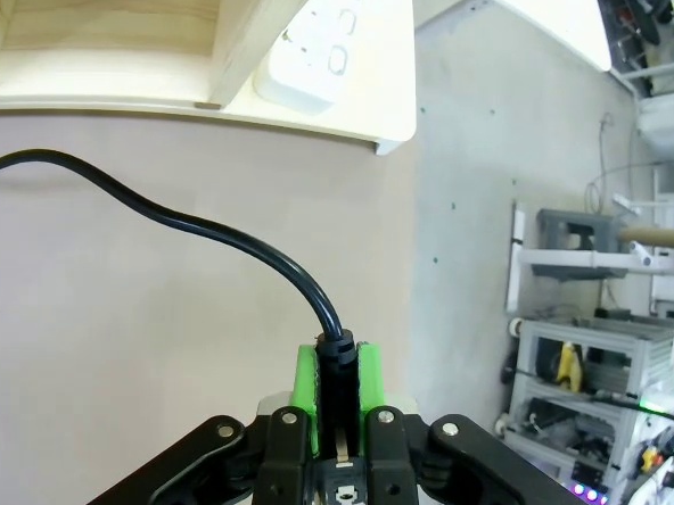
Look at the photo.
### Farther one, point (443, 14) or point (488, 196)? Reply in plain English.
It's point (488, 196).

### How far into the scene is point (627, 225), counting from the camera? Reply in plain English.
Somewhere near 154 cm.

### point (539, 369) or point (270, 166) nearer to camera
Reply in plain English.
Point (270, 166) is closer to the camera.

### If I drew a straight line from point (488, 196) to point (627, 225), how long would it be? Reply in plain English.
I get 68 cm.

